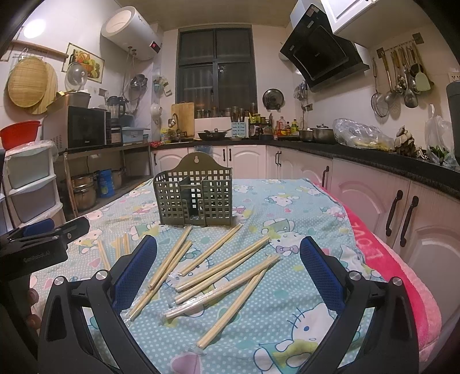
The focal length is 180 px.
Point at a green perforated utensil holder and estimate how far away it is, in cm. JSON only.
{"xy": [194, 192], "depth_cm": 38.5}
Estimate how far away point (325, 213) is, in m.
0.43
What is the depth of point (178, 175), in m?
0.44
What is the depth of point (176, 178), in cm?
44.1
